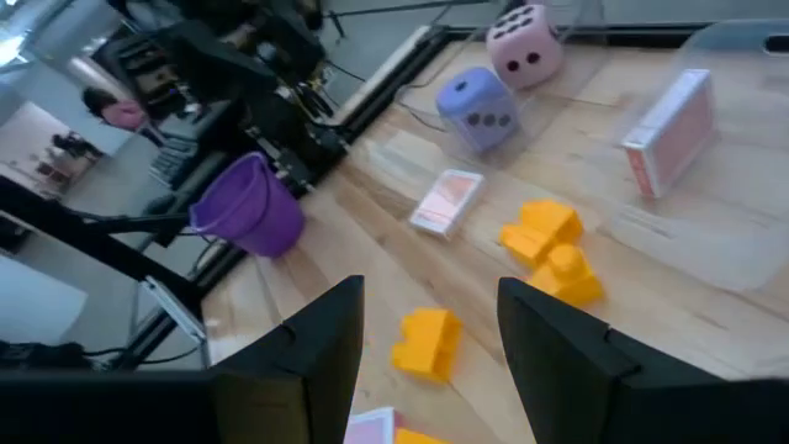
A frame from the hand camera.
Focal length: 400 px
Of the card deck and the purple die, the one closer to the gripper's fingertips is the card deck.
